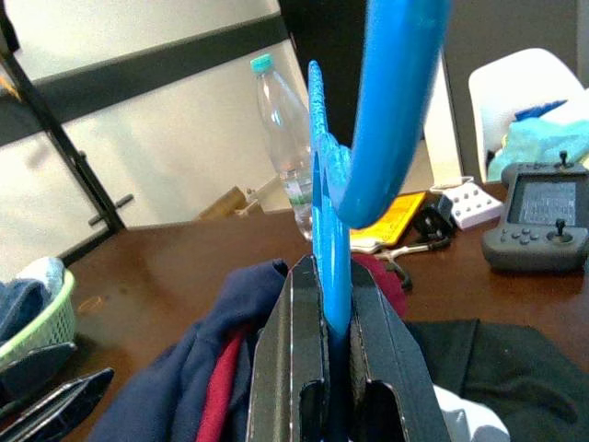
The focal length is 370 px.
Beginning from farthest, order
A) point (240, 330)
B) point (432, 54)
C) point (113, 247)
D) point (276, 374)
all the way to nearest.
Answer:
point (113, 247) > point (240, 330) > point (276, 374) > point (432, 54)

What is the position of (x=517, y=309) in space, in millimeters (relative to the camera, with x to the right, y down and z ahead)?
(201, 85, 335)

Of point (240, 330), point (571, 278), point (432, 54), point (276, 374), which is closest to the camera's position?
point (432, 54)

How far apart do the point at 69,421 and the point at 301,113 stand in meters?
0.406

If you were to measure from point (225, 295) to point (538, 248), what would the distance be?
0.288m

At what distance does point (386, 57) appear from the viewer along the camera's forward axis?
0.046 meters

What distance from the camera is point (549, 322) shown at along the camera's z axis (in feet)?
1.028

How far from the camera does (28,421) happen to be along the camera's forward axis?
221mm

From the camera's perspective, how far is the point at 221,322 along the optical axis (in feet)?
0.828

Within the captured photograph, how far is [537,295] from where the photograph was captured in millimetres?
341

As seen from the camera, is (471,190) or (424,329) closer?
(424,329)

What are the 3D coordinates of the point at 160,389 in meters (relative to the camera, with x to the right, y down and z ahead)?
(-0.079, 0.102, 0.219)

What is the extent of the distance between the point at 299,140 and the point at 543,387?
37.2 cm

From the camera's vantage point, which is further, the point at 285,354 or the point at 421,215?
the point at 421,215

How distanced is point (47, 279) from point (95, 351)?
0.414 ft

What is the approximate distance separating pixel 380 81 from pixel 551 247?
373mm

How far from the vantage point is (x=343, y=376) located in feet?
0.239

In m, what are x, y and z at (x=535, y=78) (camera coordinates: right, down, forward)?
(0.648, -0.368, 1.002)

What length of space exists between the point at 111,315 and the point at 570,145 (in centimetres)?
101.2

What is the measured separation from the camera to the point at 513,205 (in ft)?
1.380

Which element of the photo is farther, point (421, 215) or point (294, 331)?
point (421, 215)

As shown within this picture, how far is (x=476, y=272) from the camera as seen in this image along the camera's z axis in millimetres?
396

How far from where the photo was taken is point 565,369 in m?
0.262
